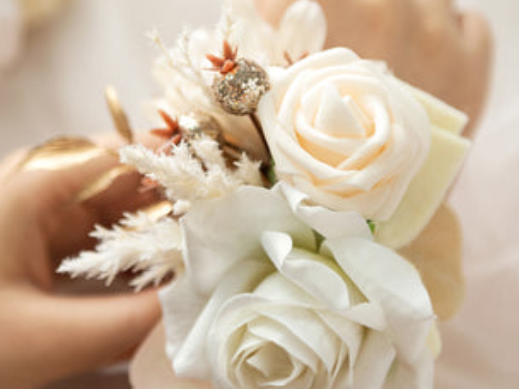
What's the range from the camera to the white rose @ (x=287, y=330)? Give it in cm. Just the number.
42.4
